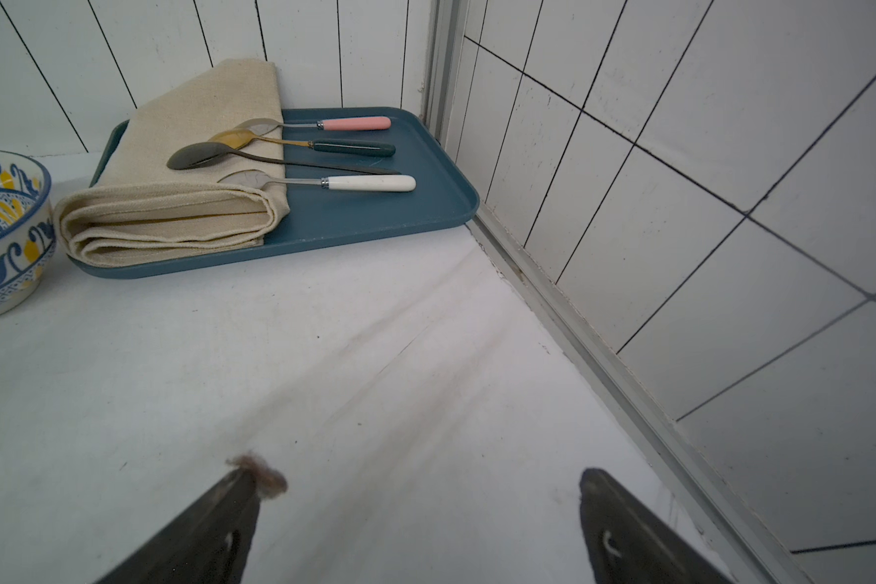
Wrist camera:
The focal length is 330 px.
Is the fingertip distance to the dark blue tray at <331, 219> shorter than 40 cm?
Yep
